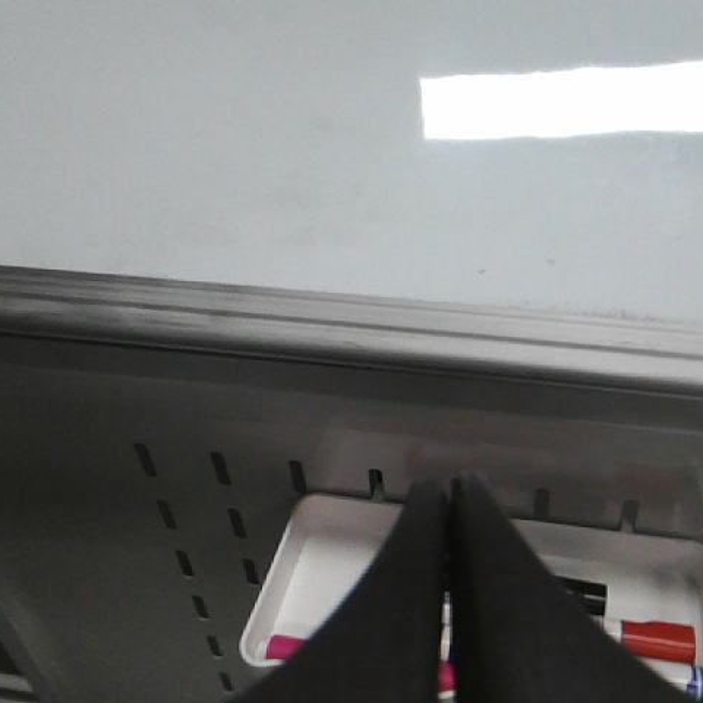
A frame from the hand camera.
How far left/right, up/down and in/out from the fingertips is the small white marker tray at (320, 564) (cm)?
left 6.4, down 15.4, forward 18.9
